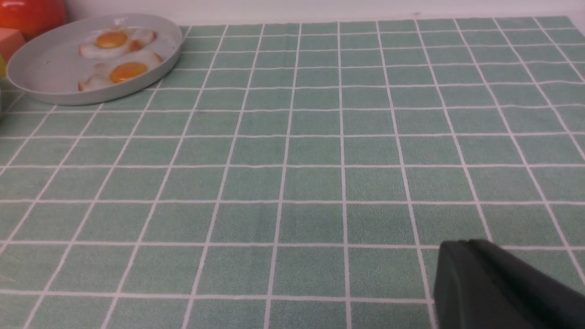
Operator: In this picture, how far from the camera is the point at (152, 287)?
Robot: 26.9 cm.
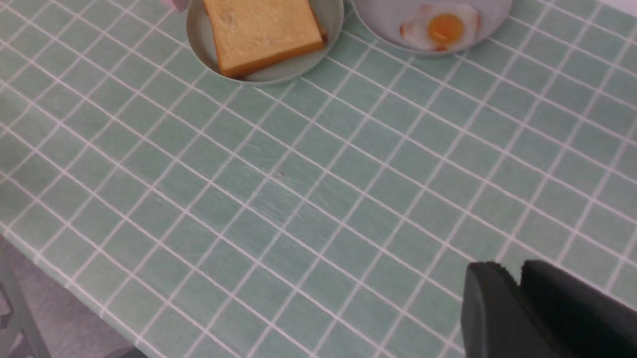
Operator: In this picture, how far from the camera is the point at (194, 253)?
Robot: 46.5 cm.
